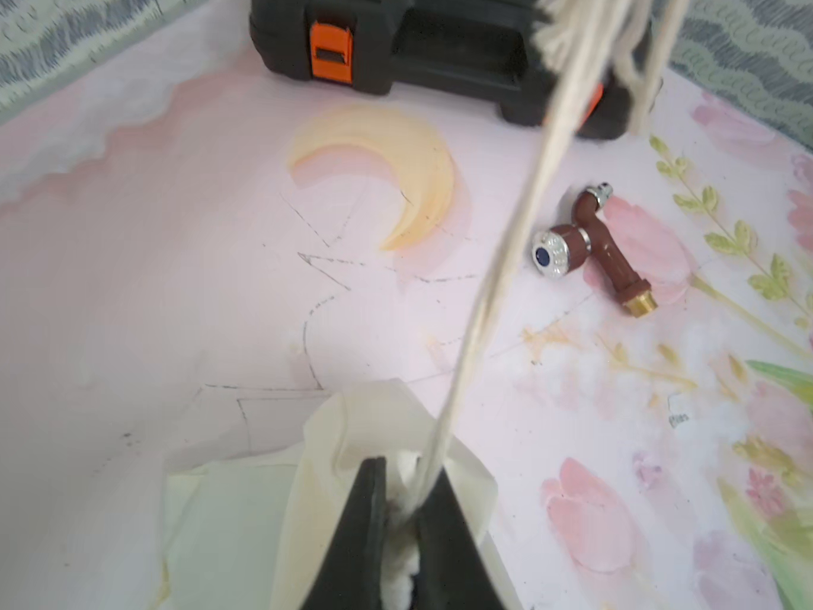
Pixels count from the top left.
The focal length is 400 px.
**How should the TCP move, along its own three axes, to reach the orange latch seen at 331,40? Answer in centimetres. Use a full sentence.**
To bring the fingertips to the orange latch seen at 331,40, the gripper must move 5.9 cm left, 8.7 cm up and 32.1 cm forward.

**How far in the gripper's pointing direction does the brown spray nozzle seen at 564,245 lie beyond the fingertips? Answer in centimetres. Use a full sentence.**
Moving straight along its axis, the tool tip reaches the level of the brown spray nozzle seen at 564,245 after 22.0 cm.

**Need the left-right offset of the brown spray nozzle seen at 564,245 wrt the fingertips. Answer in centimetres. Use a full sentence.**
Lining my fingers up with the brown spray nozzle seen at 564,245 takes a sideways move of 12.8 cm right.

**how far left right up down to get on the black case seen at 437,13
Answer in centimetres. Use a full sentence.**
The gripper is lined up with the black case seen at 437,13 once it moves 3.3 cm right and 10.7 cm up.

**Quick one: depth of the black case seen at 437,13? Answer in centimetres. Use a full sentence.**
In camera coordinates, the black case seen at 437,13 has a depth of 35.6 cm.

